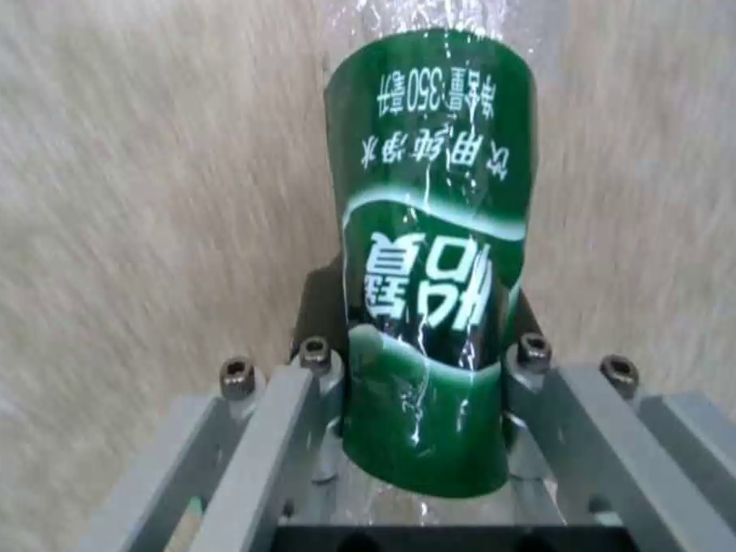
Camera distance of the bottle located at (433, 261) in millimeters? Around 91mm.
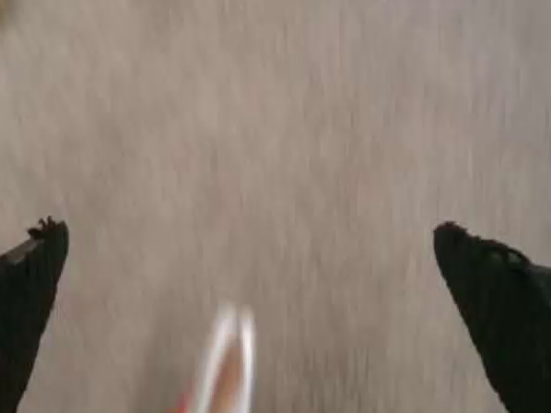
Camera distance of the point at (277, 285) in millimeters? Around 241mm.
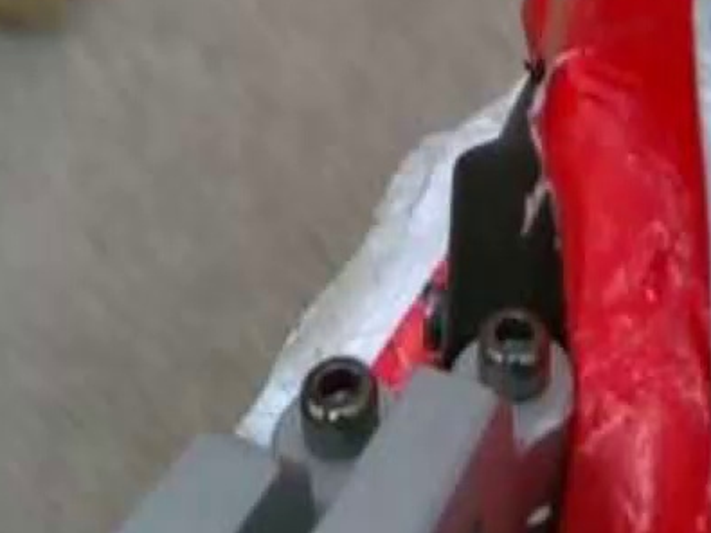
Camera distance of the point at (483, 218) in millimeters? Around 114mm.
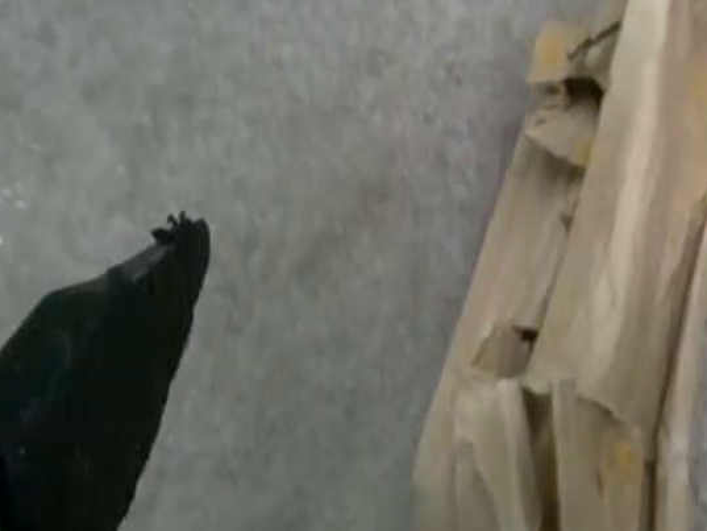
Camera distance of the tan crumpled paper scrap located at (606, 349) in millimeters? Around 118mm.
